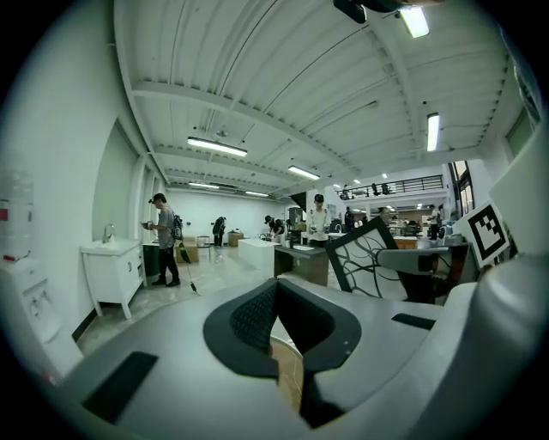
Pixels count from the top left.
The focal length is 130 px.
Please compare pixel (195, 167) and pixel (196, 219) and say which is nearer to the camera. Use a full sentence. When pixel (195, 167) and pixel (196, 219) are compared by distance to the camera, the closer is pixel (195, 167).
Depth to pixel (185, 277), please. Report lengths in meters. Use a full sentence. From the viewpoint of this photo, pixel (185, 277) is 2.20 m away.
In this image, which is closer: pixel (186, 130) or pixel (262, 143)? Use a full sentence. Depth-wise, of pixel (186, 130) and pixel (262, 143), the nearer is pixel (186, 130).
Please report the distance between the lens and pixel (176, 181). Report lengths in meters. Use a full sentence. Relative to the camera, pixel (176, 181) sits at a depth of 4.48 m.
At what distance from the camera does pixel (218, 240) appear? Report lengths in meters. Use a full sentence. Judging by eye, pixel (218, 240) is 5.19 m from the camera.
